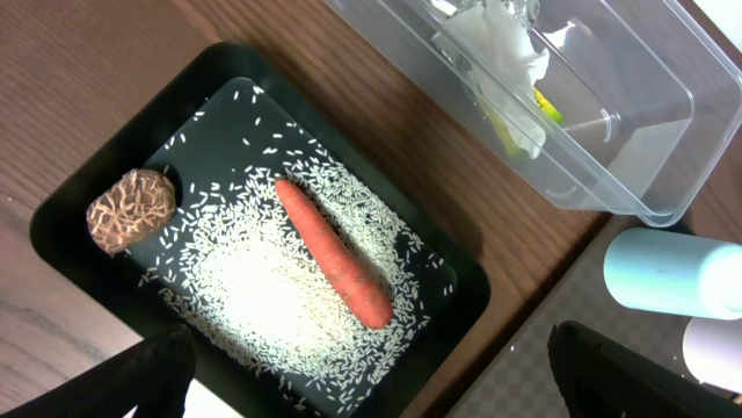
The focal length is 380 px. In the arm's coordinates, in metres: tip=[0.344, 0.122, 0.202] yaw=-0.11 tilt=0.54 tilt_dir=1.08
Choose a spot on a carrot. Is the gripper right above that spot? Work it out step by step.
Carrot: at (351, 280)
Spot straight below the gripper: (316, 264)
Gap right in the image ≈ 0.025 m
Gap up in the image ≈ -0.010 m
Image right, in the arm's axes = (cos(yaw), sin(yaw)) = (cos(-0.11), sin(-0.11)) = (0.994, -0.110)
Image up, in the arm's axes = (-sin(yaw), cos(yaw)) = (0.110, 0.994)
Move = gap right × image right + gap up × image up = 0.025 × (0.994, -0.110) + (-0.010) × (0.110, 0.994) = (0.024, -0.013) m
New position = tip + move = (0.344, 0.122) + (0.024, -0.013) = (0.368, 0.109) m
Distance to move = √(0.024² + (-0.013)²) = 0.027 m
Lined up (within 0.02 m)? 0.027 ≥ 0.02, so no
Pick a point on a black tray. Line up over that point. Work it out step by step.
Black tray: at (96, 272)
Spot straight below the gripper: (316, 264)
Gap right in the image ≈ -0.153 m
Gap up in the image ≈ -0.005 m
Image right, in the arm's axes = (cos(yaw), sin(yaw)) = (cos(-0.11), sin(-0.11)) = (0.994, -0.110)
Image up, in the arm's axes = (-sin(yaw), cos(yaw)) = (0.110, 0.994)
Move = gap right × image right + gap up × image up = -0.153 × (0.994, -0.110) + (-0.005) × (0.110, 0.994) = (-0.153, 0.012) m
New position = tip + move = (0.344, 0.122) + (-0.153, 0.012) = (0.191, 0.134) m
Distance to move = √((-0.153)² + 0.012²) = 0.153 m
Lined up already (within 0.02 m)? 0.153 ≥ 0.02, so no
